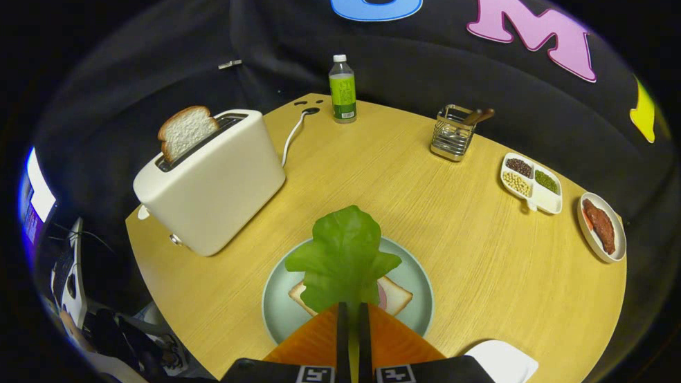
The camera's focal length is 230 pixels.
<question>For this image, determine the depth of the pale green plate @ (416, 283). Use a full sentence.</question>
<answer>Measured from the camera, the pale green plate @ (416, 283) is 237 millimeters away.</answer>
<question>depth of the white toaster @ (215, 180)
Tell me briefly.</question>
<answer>The white toaster @ (215, 180) is at a depth of 263 millimeters.</answer>
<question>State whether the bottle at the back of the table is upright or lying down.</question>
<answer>The bottle is standing upright.</answer>
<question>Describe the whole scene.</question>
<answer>A gripper with orange parts reaches over a light wooden table, where a lettuce leaf sits above bread on a pale green plate. Around it are a white toaster with a slice of bread, a bottle with a green label, a metal wire holder, a divided dish of small beans or grains, and a white dish holding reddish-brown food. Dark fabric with colourful letter shapes hangs behind the table.</answer>
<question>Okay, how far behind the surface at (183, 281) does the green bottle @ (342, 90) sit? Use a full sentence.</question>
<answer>The distance from the camera to the green bottle @ (342, 90) exceeds that to the surface at (183, 281) by 224 millimeters.</answer>
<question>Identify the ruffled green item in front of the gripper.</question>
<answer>It is a lettuce leaf.</answer>
